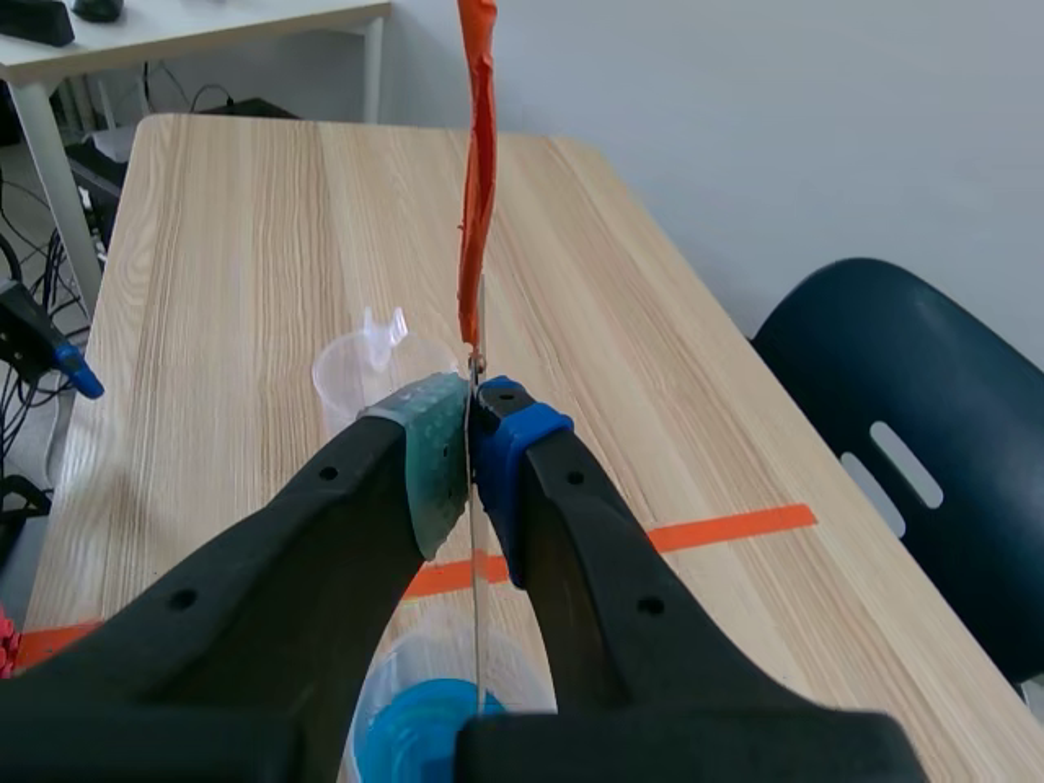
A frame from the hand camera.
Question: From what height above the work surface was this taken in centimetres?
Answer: 38.9

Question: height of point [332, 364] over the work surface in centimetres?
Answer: 8.0

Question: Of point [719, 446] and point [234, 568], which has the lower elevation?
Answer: point [719, 446]

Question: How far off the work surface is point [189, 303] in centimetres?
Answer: 0.0

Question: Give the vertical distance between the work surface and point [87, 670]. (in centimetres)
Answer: 32.7

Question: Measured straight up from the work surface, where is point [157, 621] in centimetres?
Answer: 32.5

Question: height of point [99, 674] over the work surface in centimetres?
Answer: 32.8

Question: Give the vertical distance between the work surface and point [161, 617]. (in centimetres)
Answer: 32.5

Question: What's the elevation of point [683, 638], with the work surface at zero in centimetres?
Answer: 33.2

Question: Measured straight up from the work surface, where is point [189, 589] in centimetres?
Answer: 32.3

